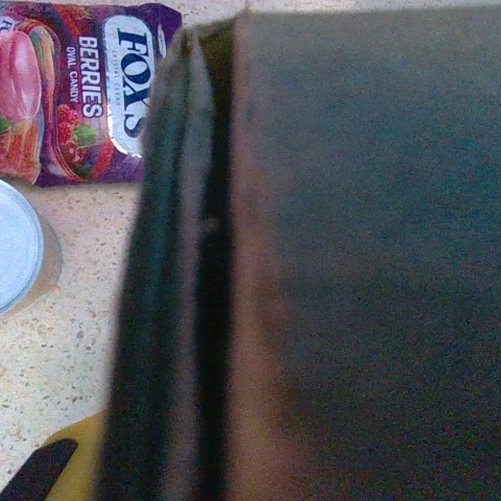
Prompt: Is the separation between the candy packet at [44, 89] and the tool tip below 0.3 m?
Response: Yes.

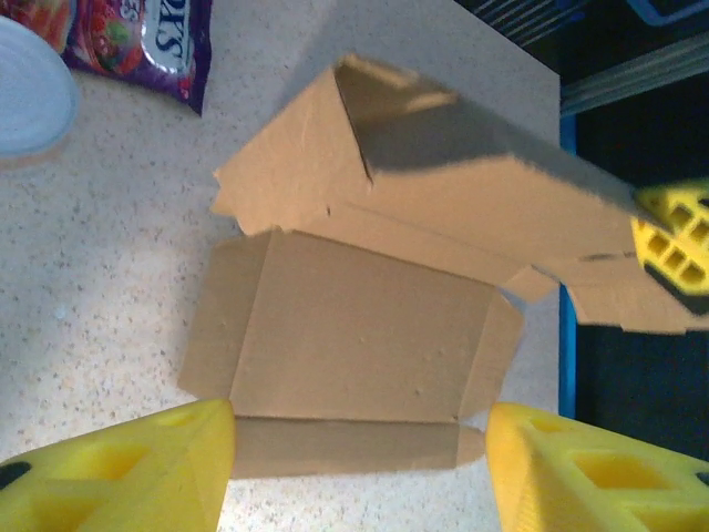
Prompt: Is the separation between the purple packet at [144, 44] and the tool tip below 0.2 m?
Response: No.

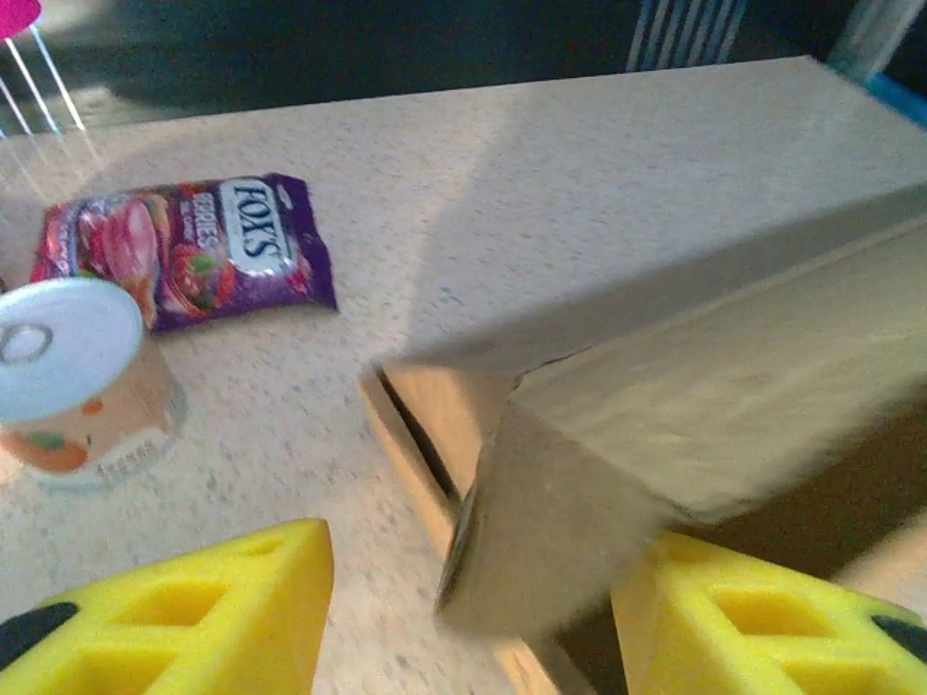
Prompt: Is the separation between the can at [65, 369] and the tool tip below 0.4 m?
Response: Yes.

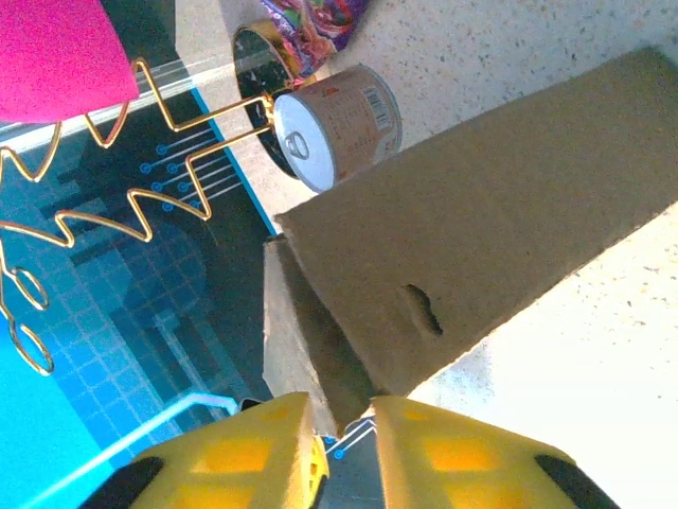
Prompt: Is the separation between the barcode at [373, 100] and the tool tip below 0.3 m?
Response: Yes.

